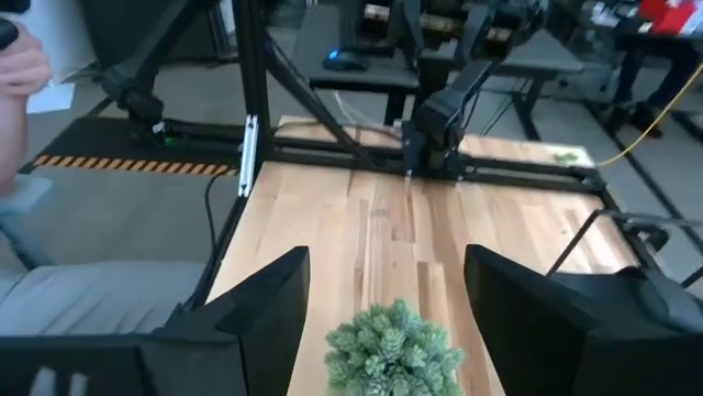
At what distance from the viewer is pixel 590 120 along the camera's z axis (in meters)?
2.915

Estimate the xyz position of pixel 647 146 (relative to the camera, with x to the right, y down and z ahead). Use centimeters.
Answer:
(219.0, -39.7, 267.4)

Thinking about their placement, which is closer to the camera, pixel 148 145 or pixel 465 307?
pixel 465 307

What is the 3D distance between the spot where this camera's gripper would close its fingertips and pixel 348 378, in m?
0.310

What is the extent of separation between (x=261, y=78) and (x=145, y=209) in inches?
54.47

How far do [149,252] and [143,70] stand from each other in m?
1.089

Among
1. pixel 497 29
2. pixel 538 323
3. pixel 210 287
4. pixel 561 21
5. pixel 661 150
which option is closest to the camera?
pixel 538 323

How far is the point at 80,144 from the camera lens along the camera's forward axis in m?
2.026

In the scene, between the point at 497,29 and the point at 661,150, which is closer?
the point at 497,29

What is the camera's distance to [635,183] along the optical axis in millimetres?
2333

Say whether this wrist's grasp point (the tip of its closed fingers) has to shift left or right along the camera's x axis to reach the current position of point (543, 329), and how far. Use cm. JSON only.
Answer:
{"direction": "right", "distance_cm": 2.5}

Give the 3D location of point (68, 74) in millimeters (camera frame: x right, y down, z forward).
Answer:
(-2065, -887, 2502)

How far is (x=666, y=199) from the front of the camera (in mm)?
2225

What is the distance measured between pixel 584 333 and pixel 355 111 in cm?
239.9

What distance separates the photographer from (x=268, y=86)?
2.353ft

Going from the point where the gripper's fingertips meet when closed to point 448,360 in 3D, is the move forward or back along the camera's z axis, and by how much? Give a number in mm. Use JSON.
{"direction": "forward", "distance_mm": 259}

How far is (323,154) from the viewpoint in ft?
2.547

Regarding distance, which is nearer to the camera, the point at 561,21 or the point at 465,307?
the point at 465,307

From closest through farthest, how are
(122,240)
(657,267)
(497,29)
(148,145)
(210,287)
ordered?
(497,29), (210,287), (657,267), (148,145), (122,240)

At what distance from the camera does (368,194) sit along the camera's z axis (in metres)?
0.712

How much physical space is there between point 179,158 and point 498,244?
0.663m

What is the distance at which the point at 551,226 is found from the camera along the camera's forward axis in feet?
2.269

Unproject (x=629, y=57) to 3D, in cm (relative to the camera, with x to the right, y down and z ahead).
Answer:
(208.0, -108.5, 270.4)

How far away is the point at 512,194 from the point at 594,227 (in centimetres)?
16.4

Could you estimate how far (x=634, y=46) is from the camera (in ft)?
8.708

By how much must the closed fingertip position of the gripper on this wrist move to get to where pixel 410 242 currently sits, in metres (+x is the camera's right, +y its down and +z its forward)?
(0.080, 0.058, 0.522)

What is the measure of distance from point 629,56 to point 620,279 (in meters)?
3.022
